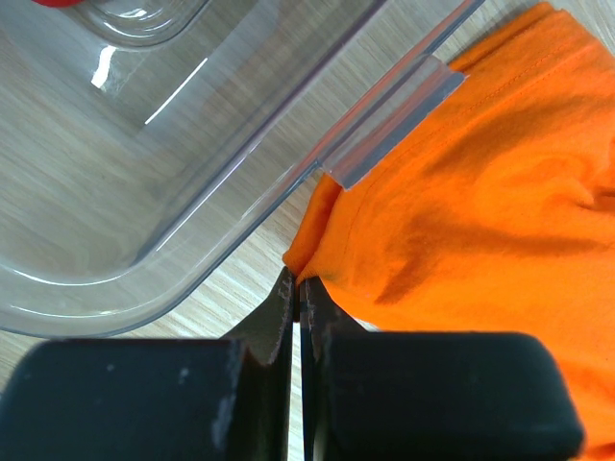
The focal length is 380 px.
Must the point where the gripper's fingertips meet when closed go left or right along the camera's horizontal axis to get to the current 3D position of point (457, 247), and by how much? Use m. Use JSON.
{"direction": "right", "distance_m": 0.076}

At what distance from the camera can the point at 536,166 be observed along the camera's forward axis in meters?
0.175

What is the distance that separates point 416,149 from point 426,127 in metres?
0.011

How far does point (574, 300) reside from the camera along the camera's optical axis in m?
0.195

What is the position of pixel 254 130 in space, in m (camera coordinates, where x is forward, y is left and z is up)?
(0.172, 0.025, 0.047)

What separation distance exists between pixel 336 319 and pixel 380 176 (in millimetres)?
97

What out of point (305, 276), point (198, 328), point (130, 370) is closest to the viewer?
point (130, 370)

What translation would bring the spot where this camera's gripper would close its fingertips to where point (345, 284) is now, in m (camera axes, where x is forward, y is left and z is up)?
(0.033, -0.021, -0.007)

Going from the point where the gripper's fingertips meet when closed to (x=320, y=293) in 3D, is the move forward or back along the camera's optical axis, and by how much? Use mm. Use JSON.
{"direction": "back", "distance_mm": 29}

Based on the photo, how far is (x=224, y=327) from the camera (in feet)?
0.687

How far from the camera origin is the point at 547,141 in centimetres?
17.1

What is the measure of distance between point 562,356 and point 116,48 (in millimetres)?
270

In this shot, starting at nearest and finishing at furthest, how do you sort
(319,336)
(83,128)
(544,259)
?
(319,336) → (83,128) → (544,259)

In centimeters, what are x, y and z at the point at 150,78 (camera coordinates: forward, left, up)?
(15.9, 6.7, 6.6)

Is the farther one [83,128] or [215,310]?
[215,310]

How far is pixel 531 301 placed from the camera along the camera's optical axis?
7.67 inches

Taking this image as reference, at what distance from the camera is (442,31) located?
0.545 ft

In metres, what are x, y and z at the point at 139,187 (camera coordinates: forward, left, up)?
(0.176, 0.079, 0.021)

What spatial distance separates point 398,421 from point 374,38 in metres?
0.169

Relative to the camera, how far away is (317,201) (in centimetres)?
17.1

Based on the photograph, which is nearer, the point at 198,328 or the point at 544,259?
the point at 544,259

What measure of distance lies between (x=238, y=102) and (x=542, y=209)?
15.3 centimetres

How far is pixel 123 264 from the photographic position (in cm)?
18.9

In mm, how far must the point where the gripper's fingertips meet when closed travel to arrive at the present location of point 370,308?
55

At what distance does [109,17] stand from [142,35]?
1.3 cm

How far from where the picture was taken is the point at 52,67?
153mm
